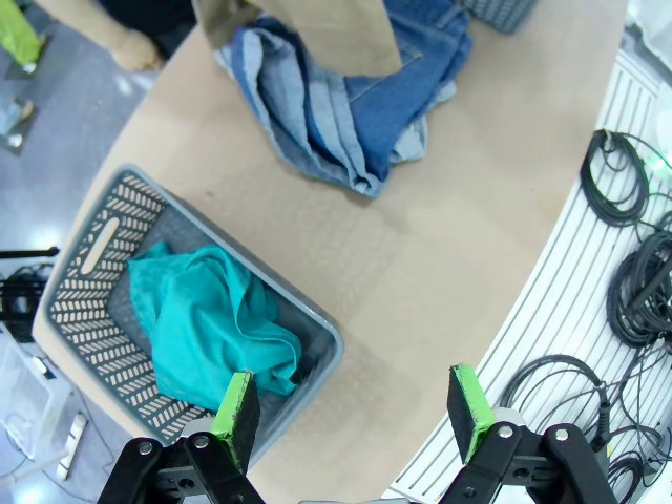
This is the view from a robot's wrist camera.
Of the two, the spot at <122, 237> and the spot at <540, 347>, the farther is the spot at <540, 347>.
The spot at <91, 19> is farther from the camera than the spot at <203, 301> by 9.7 cm.
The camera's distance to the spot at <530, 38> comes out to 45.4 cm.
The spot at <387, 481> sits 44.5 cm from the camera.
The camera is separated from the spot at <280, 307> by 46.0 cm.
